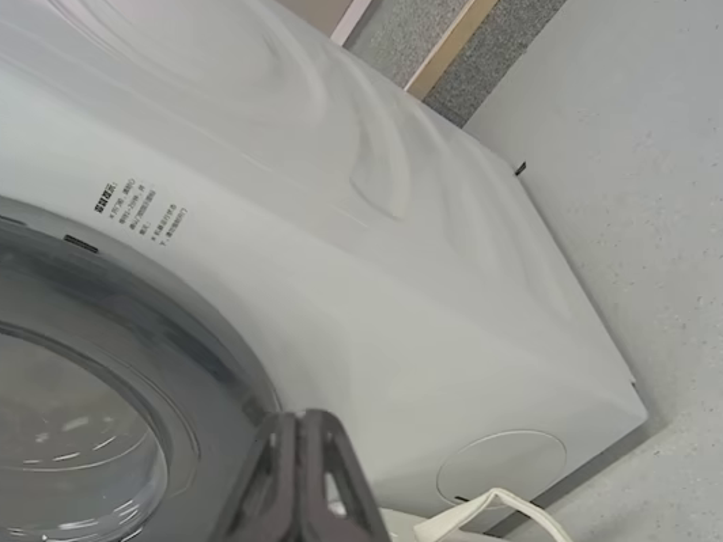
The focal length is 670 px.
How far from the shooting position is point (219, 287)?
42.3cm

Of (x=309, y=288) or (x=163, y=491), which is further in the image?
(x=163, y=491)

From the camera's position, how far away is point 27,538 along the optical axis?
0.600m

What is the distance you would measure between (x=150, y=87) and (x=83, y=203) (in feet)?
0.290

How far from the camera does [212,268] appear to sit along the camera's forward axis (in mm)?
413

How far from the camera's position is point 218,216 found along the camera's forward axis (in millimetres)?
393

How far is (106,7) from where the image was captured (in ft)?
1.505

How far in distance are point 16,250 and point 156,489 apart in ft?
0.976

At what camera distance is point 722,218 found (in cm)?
64.6

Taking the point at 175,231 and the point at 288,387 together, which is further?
the point at 288,387

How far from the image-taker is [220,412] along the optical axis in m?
0.440

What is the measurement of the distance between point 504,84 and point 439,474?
69.0 centimetres

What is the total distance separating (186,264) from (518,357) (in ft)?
0.822

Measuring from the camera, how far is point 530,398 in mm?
529

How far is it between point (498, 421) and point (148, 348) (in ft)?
0.943

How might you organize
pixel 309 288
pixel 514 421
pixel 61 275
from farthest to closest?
pixel 514 421 → pixel 309 288 → pixel 61 275

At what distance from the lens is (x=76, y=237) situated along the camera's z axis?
0.373 metres

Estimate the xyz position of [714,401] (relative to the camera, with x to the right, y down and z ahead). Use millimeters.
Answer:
(288, 108, 564)

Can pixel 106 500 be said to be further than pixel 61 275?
Yes

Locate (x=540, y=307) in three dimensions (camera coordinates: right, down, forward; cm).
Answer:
(14.8, 3.3, 57.7)

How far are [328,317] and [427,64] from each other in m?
0.677

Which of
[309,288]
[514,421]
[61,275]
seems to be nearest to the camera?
[61,275]

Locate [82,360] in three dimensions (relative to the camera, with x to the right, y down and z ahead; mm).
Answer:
(-189, 60, 431)
